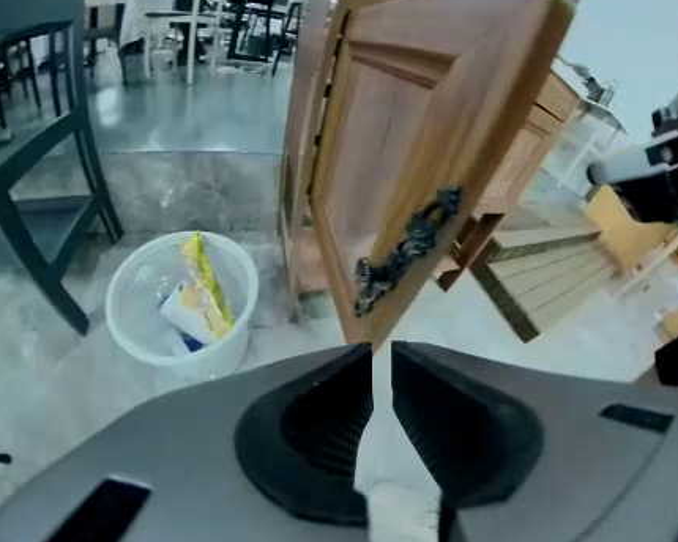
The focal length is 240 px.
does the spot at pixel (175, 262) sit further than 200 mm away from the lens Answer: yes
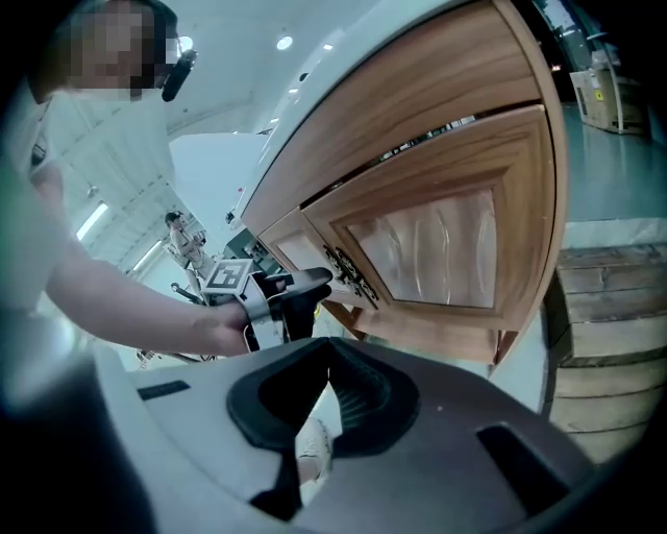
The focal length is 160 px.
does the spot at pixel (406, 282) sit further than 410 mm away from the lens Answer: no
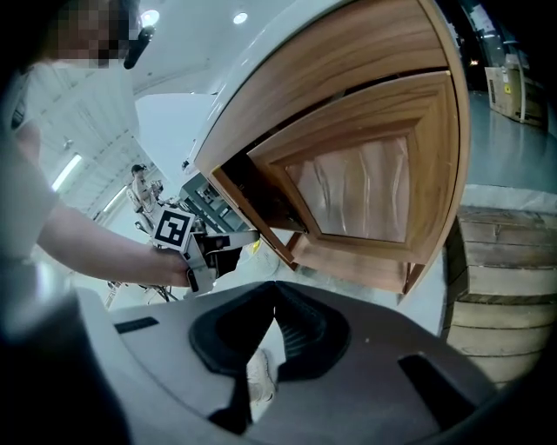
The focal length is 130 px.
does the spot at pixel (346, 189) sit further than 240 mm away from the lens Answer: no
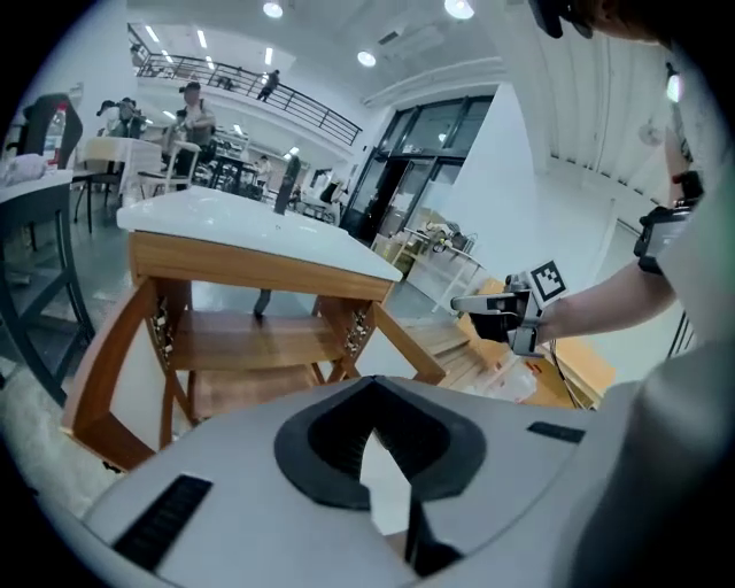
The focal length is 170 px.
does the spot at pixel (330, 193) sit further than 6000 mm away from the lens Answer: no
